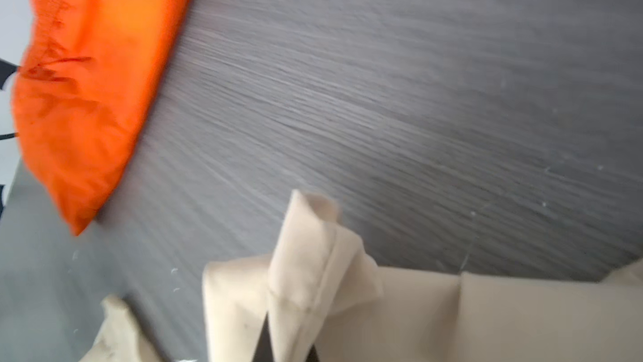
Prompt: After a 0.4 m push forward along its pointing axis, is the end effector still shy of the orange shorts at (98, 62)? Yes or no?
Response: no

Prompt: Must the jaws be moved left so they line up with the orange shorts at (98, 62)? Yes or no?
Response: yes

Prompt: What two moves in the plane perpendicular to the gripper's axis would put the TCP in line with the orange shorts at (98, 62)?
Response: left 0.193 m; up 0.030 m

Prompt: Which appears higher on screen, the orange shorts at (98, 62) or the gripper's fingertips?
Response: the orange shorts at (98, 62)

